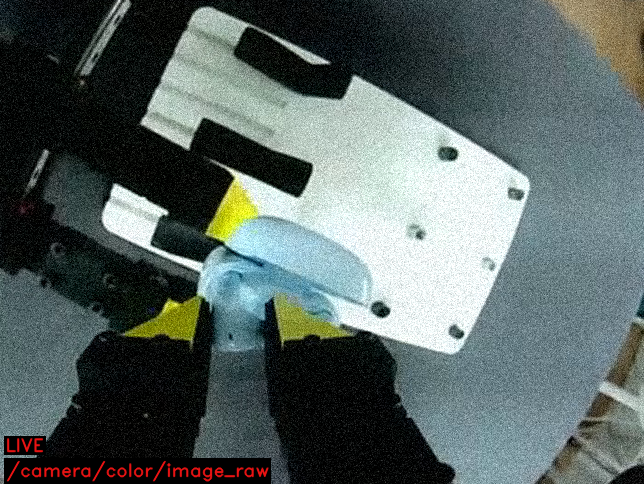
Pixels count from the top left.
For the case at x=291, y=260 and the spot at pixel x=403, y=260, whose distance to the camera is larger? The spot at pixel x=403, y=260
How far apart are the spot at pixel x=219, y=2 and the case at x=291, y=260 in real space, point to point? 19.6 cm
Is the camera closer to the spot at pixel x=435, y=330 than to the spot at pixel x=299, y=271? No
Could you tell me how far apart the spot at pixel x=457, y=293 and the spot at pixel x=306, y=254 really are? 22.4 cm
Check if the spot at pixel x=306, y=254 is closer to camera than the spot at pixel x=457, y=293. Yes
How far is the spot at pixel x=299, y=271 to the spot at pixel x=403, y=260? 17.9 cm
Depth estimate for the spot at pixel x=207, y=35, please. 20.8 cm
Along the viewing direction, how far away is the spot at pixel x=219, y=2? 21.2 cm
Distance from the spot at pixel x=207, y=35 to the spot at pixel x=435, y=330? 27.4 cm
